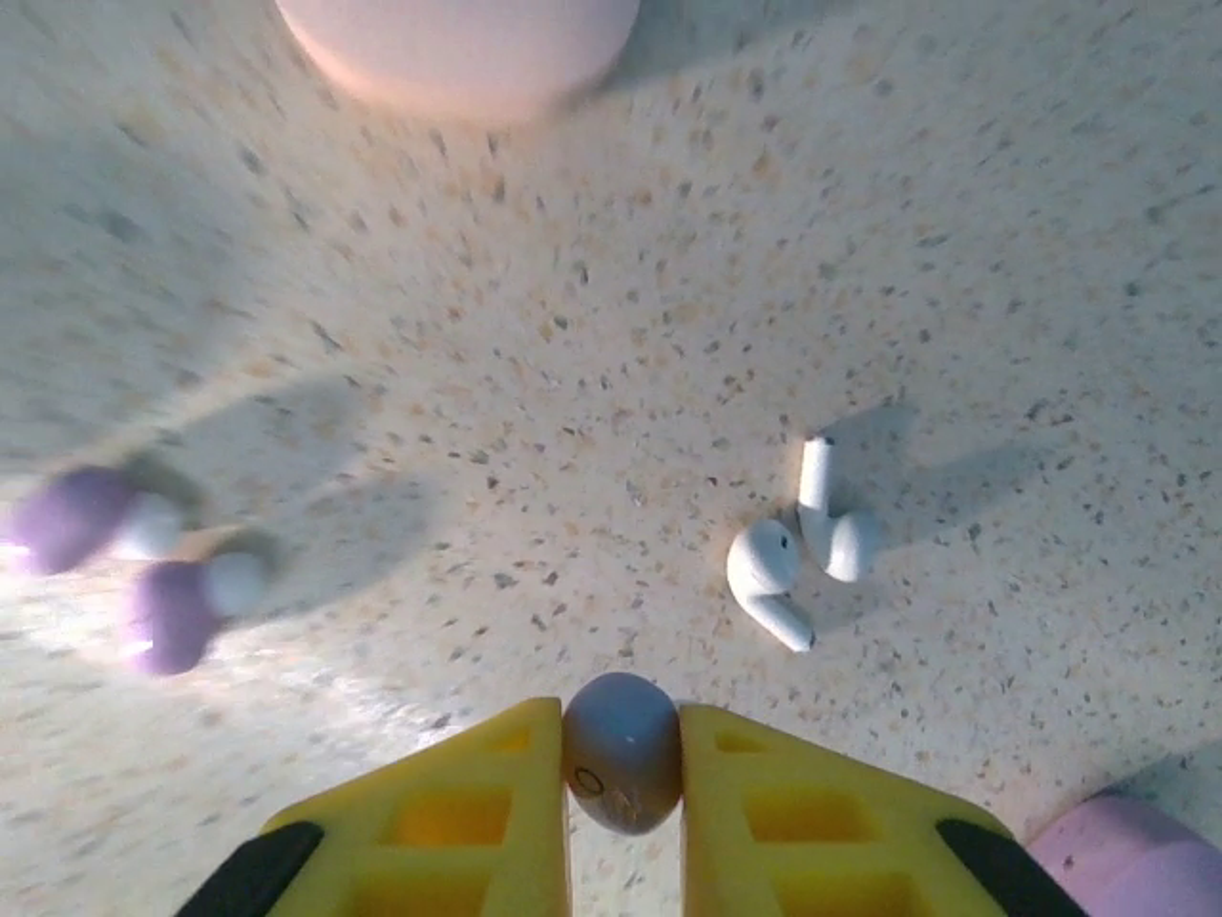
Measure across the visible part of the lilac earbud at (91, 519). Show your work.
Actual span ≈ 1.5 cm
Edges: (84, 466), (97, 553)
Span in the image = √((97 − 84)² + (553 − 466)²) = 88 px
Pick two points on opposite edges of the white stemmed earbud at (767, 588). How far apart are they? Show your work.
Actual span ≈ 1.3 cm
Edges: (734, 594), (792, 584)
Span in the image = √((792 − 734)² + (594 − 584)²) = 59 px
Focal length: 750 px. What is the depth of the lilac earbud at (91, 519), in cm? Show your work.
Depth = focal length × actual span / span in the image = 750 × 1.5 / 88 = 12.8 cm
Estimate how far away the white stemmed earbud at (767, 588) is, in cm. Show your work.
Depth = focal length × actual span / span in the image = 750 × 1.3 / 59 = 16.5 cm
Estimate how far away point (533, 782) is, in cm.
7.0
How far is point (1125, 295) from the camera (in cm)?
17.4
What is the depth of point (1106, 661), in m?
0.191
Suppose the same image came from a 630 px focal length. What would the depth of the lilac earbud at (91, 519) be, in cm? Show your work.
Depth = focal length × actual span / span in the image = 630 × 1.5 / 88 = 10.7 cm
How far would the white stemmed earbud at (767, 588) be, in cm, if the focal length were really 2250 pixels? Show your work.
Depth = focal length × actual span / span in the image = 2250 × 1.3 / 59 = 49.6 cm
